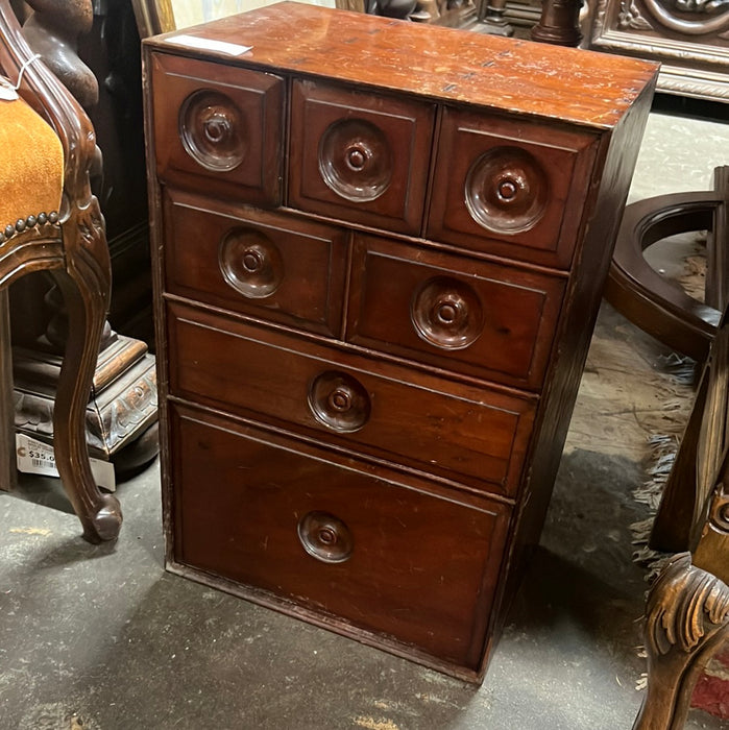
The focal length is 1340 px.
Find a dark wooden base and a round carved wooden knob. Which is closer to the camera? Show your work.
Dark wooden base: pixel (105, 404), depth ≈ 175.9 cm
Round carved wooden knob: pixel (506, 190), depth ≈ 128.2 cm
Depths: 128.2 < 175.9
Closer: round carved wooden knob
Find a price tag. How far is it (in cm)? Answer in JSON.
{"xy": [46, 462], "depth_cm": 178.9}
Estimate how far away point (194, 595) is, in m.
1.642
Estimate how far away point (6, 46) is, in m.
1.395
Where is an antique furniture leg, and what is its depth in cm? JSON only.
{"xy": [78, 388], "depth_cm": 159.6}
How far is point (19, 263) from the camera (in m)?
1.392
